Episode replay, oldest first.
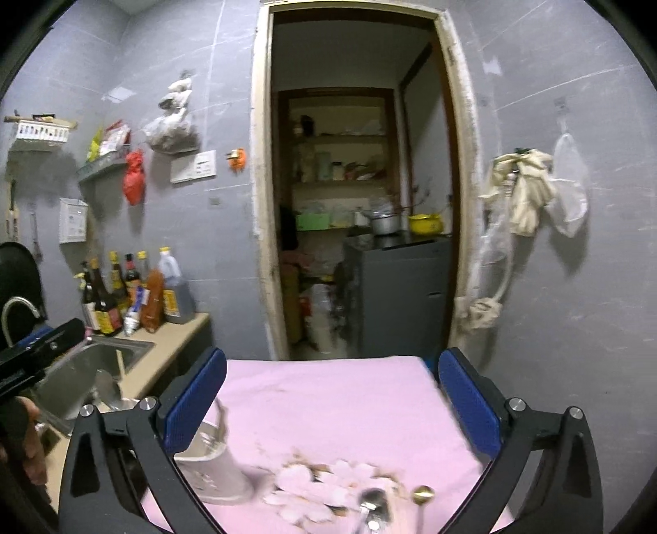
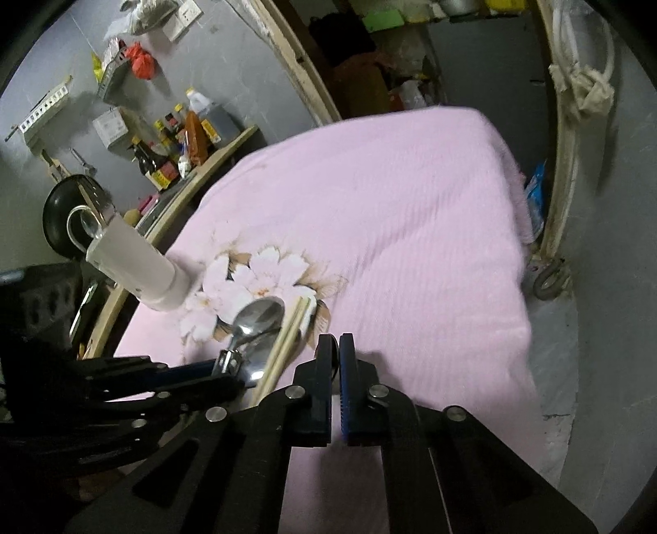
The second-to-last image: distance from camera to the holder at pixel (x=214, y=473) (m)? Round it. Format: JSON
{"answer_m": 0.19}
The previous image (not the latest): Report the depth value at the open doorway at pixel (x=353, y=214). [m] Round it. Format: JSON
{"answer_m": 1.99}
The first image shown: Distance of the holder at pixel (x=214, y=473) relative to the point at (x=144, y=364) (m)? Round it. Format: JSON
{"answer_m": 0.47}
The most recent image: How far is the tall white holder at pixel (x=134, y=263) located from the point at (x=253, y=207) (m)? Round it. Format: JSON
{"answer_m": 0.16}
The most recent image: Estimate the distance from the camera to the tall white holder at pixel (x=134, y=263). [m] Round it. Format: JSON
{"answer_m": 0.22}
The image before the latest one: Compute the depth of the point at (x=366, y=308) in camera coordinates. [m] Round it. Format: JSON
{"answer_m": 1.23}
